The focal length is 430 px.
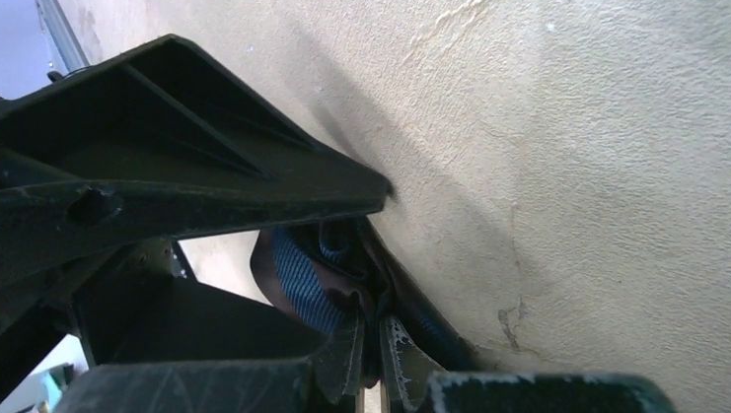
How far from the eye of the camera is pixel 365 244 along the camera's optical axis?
0.150 meters

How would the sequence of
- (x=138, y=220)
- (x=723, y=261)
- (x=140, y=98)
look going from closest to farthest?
(x=723, y=261) → (x=138, y=220) → (x=140, y=98)

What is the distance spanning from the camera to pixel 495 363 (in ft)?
0.405

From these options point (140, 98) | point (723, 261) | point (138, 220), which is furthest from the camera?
point (140, 98)

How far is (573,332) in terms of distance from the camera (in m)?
0.101

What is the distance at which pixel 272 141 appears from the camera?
13.5cm

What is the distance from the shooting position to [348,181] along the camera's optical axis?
0.133 metres

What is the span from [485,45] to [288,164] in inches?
2.56

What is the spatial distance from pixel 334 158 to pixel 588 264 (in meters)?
0.080

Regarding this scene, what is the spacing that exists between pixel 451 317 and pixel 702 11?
98 millimetres

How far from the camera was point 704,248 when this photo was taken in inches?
2.98

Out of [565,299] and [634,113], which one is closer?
[634,113]

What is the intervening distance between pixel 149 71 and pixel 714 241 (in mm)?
142

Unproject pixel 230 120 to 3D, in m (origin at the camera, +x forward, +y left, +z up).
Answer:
(0.136, 0.042, 0.027)

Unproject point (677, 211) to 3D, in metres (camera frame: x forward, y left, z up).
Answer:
(0.078, -0.059, -0.001)

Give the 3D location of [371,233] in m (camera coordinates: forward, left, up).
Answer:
(0.153, -0.002, -0.010)

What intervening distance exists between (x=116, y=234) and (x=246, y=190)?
32mm

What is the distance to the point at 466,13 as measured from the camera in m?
0.102

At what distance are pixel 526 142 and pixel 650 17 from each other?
0.034m

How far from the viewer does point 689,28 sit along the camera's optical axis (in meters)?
0.070

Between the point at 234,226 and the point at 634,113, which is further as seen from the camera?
the point at 234,226

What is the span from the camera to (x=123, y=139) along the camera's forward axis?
0.386ft
